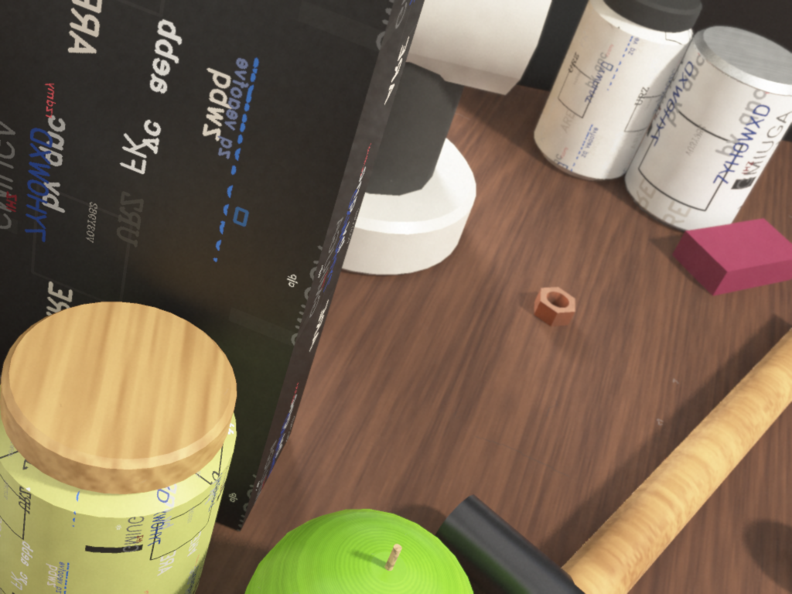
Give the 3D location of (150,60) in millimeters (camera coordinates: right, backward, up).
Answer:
(-69, -294, 66)

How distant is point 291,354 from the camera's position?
0.344 meters

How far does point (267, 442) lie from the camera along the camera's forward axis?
1.228 ft

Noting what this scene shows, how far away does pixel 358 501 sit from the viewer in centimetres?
43.1

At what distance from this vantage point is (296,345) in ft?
1.138

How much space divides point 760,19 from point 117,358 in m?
0.580

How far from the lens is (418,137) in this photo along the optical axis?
1.708 feet

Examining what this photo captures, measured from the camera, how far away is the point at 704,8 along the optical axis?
0.728 meters

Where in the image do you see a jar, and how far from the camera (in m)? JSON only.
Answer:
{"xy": [111, 452], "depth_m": 0.291}

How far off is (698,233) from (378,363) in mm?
240

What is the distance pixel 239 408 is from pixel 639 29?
1.213ft

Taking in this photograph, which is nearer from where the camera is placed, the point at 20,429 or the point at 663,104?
the point at 20,429

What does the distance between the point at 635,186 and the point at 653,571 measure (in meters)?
0.293

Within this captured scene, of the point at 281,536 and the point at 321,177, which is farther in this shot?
the point at 281,536

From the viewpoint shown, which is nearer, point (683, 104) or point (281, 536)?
point (281, 536)

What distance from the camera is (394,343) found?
510 mm

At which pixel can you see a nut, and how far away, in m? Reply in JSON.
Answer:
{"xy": [554, 306], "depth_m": 0.550}

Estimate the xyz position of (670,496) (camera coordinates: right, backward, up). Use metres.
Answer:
(0.116, -0.445, -0.085)

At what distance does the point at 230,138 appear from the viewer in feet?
0.990
